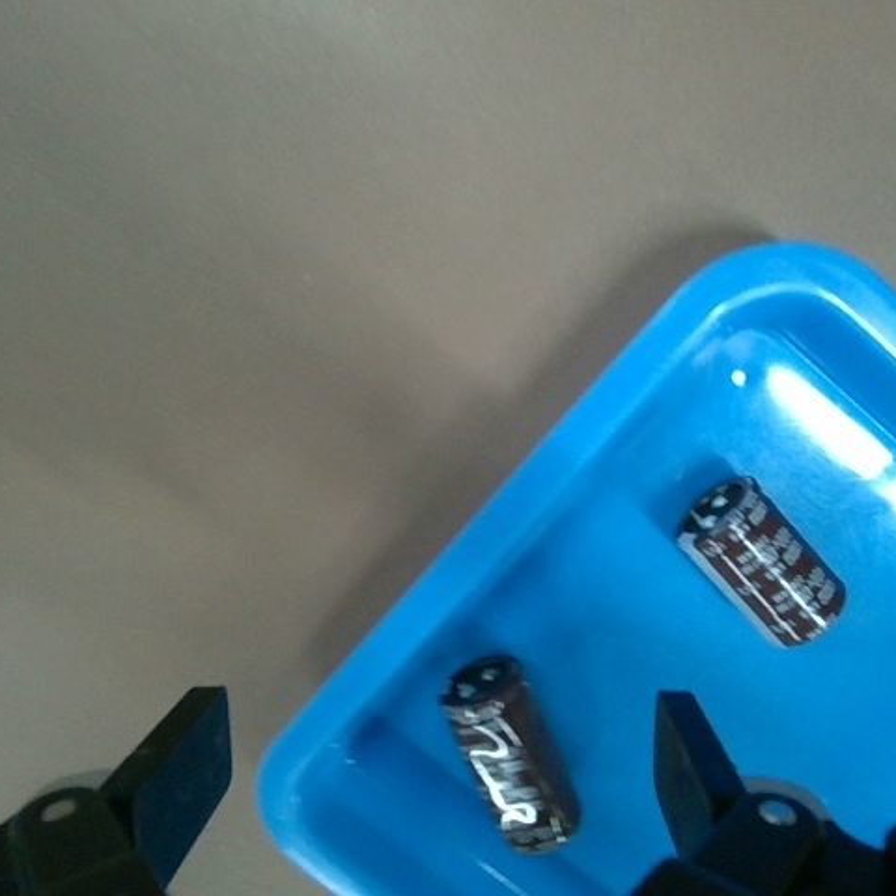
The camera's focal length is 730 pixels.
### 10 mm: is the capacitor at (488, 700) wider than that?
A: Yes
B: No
A

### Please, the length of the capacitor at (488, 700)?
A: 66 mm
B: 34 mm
A

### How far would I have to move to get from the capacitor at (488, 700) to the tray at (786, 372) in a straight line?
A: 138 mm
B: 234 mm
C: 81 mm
A

